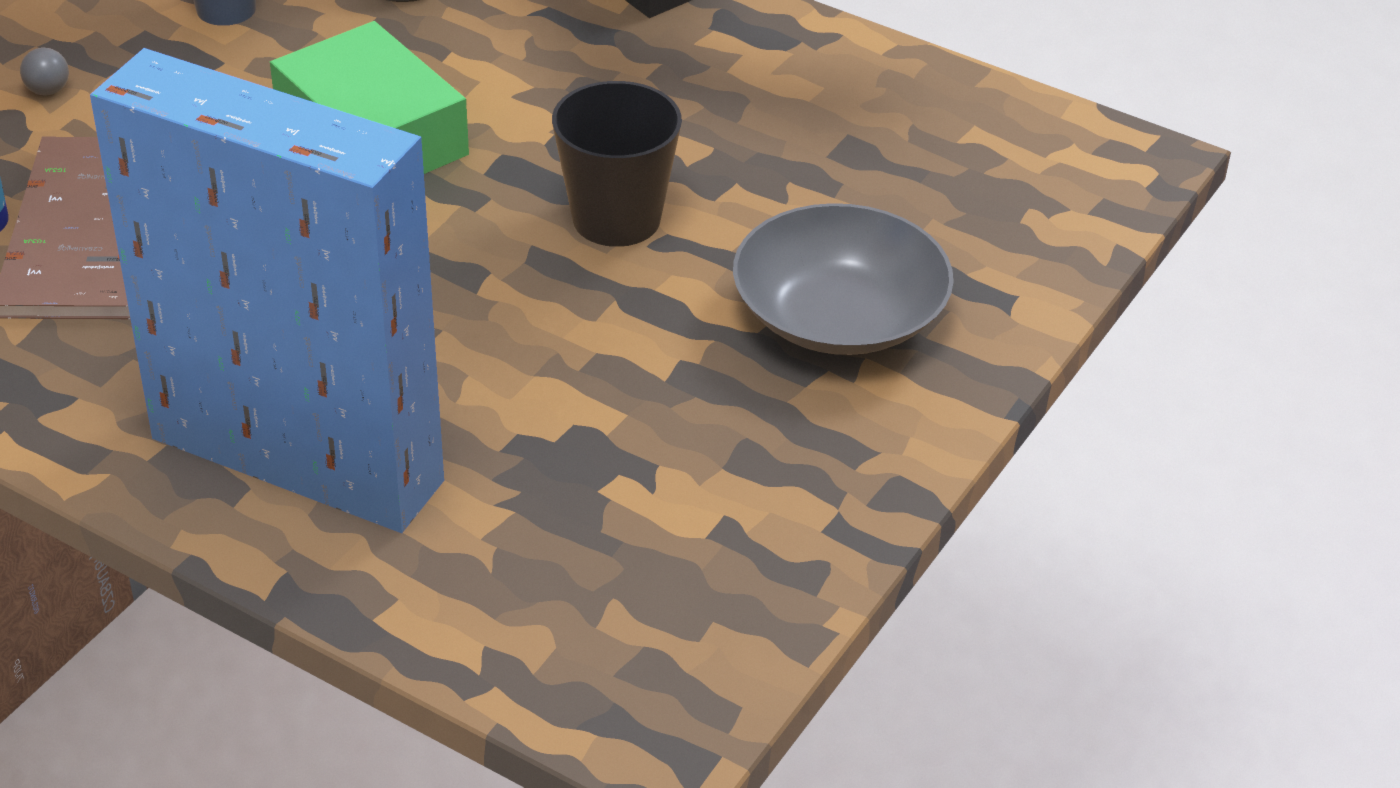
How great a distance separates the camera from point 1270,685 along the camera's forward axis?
2.547m

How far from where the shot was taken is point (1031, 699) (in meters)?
2.525

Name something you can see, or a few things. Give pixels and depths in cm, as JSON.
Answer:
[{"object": "cup", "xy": [616, 183], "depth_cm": 164.3}, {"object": "bowl", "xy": [842, 277], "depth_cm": 166.9}]

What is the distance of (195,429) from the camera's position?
1.510m

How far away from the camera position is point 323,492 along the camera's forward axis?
4.892ft

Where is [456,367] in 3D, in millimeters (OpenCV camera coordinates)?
(-163, -18, 1596)

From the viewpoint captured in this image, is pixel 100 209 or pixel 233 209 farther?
pixel 100 209

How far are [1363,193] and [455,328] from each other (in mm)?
1893

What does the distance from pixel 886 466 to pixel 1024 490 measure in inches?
49.03

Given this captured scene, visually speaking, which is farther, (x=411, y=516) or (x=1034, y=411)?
(x=1034, y=411)

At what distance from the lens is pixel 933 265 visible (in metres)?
1.642

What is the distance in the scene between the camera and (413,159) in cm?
133.2

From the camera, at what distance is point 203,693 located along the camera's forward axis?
2502 millimetres

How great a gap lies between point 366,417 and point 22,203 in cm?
41.7

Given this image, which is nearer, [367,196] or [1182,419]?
[367,196]

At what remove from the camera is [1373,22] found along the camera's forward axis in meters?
3.483

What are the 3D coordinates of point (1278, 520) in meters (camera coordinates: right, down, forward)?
(0.662, 0.145, 2.729)

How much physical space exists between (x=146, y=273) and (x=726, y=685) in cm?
42.6
